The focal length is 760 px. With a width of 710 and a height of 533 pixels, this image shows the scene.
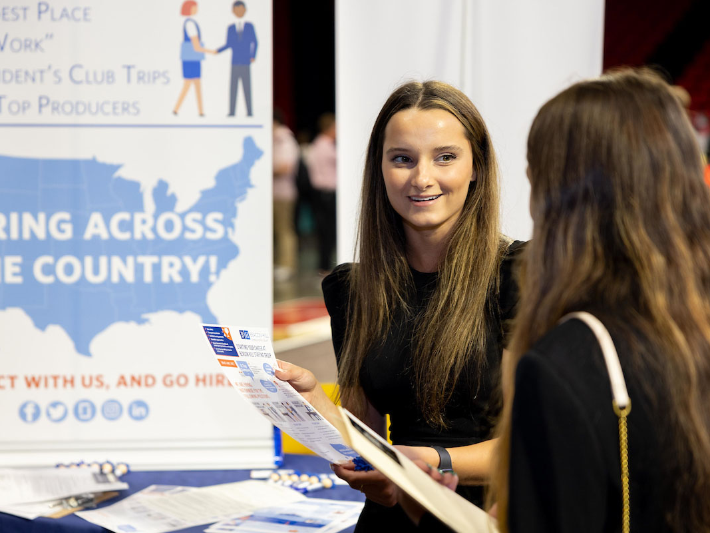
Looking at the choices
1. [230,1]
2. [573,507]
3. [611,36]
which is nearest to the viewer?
[573,507]

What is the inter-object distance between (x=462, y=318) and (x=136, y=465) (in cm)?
131

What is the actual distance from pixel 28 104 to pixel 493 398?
1733 millimetres

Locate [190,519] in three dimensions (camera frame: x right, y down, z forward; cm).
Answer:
(-40, 62, 185)

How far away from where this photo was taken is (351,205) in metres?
2.44

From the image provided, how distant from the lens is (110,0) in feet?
7.83

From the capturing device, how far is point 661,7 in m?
13.3

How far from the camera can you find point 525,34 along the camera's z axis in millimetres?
2404

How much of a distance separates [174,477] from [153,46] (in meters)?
1.33

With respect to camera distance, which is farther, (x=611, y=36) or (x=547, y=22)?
(x=611, y=36)

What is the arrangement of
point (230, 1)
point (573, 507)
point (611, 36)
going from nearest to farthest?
point (573, 507) < point (230, 1) < point (611, 36)

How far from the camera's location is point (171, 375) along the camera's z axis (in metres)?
2.45

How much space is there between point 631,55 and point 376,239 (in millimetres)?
12879

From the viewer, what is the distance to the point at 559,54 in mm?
2400

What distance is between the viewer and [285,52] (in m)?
14.4

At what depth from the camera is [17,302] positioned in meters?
2.41

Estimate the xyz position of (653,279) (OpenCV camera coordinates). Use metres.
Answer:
(0.35, 0.02, 0.89)

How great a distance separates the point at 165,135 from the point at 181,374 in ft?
2.52

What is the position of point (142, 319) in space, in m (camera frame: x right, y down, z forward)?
(-0.68, 0.17, 2.44)

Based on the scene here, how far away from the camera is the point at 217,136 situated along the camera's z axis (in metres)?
2.43

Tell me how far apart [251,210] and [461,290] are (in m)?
1.01

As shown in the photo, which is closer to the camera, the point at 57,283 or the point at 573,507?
the point at 573,507

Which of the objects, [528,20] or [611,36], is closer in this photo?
[528,20]
